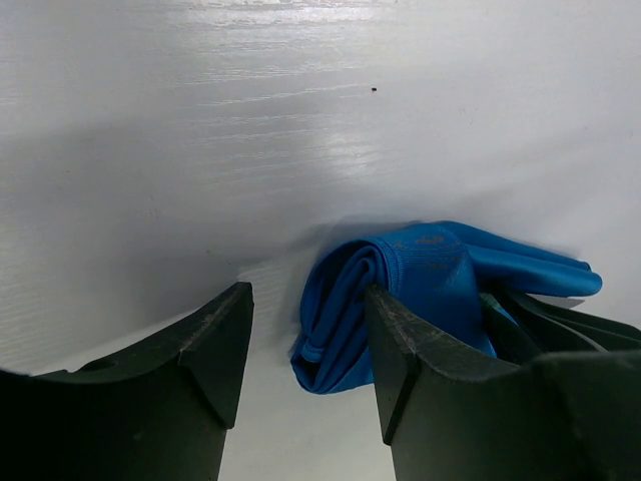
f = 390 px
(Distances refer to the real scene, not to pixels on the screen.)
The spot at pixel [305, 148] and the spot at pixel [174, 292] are 7 centimetres apart.
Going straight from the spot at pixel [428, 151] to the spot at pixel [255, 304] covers 10 centimetres.
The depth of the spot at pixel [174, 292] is 14 centimetres.
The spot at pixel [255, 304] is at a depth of 16 centimetres.
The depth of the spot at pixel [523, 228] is 24 centimetres.
